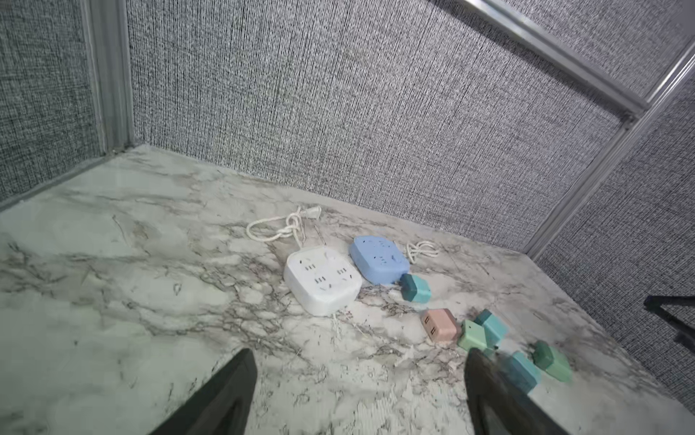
From the camera, how far is the spot at <328, 45>?
a) 27.3 centimetres
b) 51.1 centimetres
Answer: b
The spot at <297, 222> and the spot at <571, 312>: which is further from the camera?
a) the spot at <571, 312>
b) the spot at <297, 222>
Answer: a
Next, the distance between the spot at <571, 312> and the spot at <176, 345>.
a) 270.8 centimetres
b) 80.8 centimetres
c) 147.9 centimetres
Answer: b
